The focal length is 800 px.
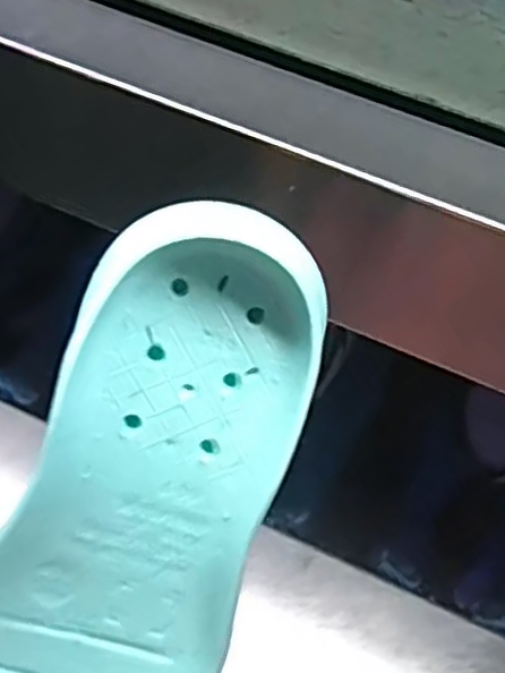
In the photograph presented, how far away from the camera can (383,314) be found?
0.776 meters

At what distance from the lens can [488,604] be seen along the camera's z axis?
0.658 metres

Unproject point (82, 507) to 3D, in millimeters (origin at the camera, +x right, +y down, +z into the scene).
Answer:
(-51, 51, 257)

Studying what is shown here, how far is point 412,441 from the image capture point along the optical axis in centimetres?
76.3

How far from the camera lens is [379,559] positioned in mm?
673

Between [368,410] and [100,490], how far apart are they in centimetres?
54.3

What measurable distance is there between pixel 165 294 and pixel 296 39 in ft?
0.498

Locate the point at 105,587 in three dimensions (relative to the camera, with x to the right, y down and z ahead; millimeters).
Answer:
(-45, 78, 267)

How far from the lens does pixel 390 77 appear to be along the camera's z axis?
32.5cm

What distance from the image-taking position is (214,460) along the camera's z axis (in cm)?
25.7

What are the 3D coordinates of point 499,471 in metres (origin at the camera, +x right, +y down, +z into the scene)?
(0.223, 0.121, 0.708)

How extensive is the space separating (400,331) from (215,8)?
1.564 feet

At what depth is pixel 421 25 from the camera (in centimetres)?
34.5

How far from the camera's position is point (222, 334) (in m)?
0.249

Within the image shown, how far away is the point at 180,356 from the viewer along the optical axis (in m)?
0.250
